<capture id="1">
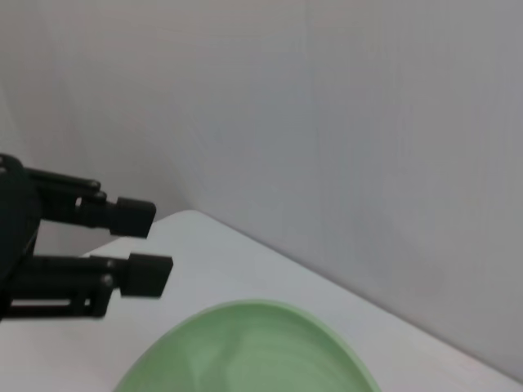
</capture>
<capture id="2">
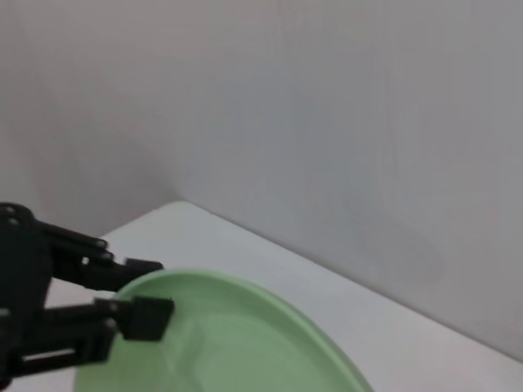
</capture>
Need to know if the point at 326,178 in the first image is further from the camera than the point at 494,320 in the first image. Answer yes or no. Yes
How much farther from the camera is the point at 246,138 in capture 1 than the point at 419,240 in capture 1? It's 122 millimeters deeper.
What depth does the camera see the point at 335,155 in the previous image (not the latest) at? I'd estimate 496 millimeters.
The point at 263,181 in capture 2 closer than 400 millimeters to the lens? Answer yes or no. No
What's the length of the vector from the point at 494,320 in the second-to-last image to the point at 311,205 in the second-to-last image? They're about 213 millimeters apart.
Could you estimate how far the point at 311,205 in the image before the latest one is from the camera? That's 556 millimeters.
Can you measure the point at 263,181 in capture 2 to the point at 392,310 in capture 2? Roughly 204 millimeters in a straight line.
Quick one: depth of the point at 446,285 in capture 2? The point at 446,285 in capture 2 sits about 467 millimeters away.
